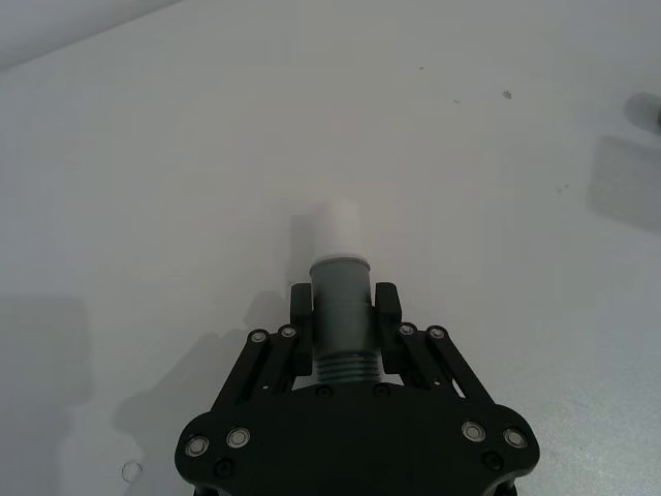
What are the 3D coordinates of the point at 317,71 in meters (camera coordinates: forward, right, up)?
(0.224, -0.007, 0.098)

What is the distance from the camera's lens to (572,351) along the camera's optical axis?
17.5 cm

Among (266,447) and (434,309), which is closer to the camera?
(266,447)

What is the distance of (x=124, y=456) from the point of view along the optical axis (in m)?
0.159

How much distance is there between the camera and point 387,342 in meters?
0.147

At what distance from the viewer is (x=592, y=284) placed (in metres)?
0.190

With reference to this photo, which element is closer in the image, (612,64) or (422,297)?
(422,297)

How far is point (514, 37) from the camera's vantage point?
24.7cm

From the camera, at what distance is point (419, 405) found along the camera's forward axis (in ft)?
0.340

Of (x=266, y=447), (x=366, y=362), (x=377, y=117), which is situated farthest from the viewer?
(x=377, y=117)

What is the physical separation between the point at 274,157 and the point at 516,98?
0.143 meters

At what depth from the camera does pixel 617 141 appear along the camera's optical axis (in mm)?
229

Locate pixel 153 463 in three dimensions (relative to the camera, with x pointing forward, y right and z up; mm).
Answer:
(159, -70, -85)

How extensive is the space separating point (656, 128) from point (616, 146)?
35 millimetres

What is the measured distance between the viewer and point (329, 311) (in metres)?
0.156

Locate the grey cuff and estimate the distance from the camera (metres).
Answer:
(340, 283), 0.160 metres

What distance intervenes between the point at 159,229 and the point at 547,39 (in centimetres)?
25.5

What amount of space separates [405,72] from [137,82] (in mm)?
148
